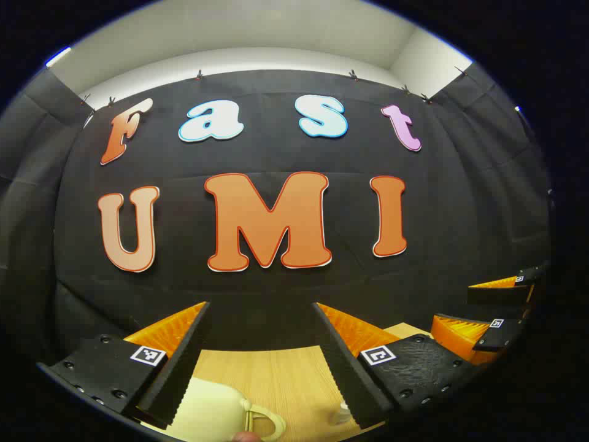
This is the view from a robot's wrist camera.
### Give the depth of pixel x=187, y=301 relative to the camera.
That's 21.9 inches.

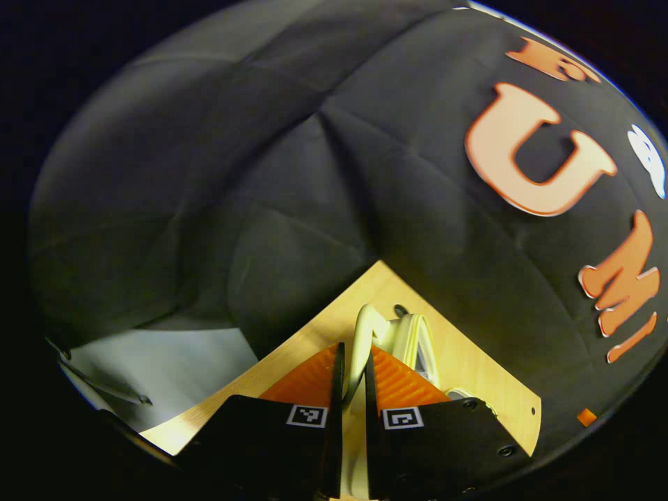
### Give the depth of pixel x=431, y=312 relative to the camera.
That's 23.9 inches.

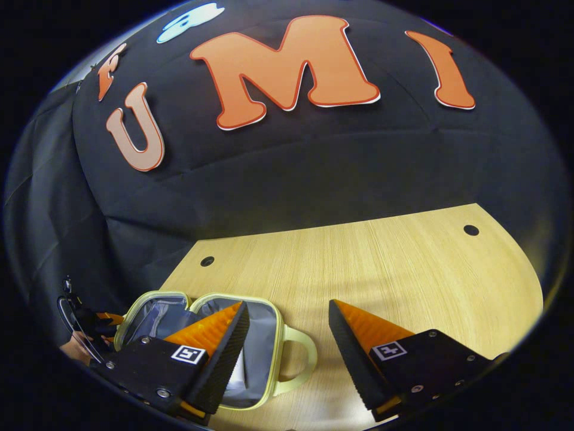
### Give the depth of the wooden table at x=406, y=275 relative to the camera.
That's 14.1 inches.

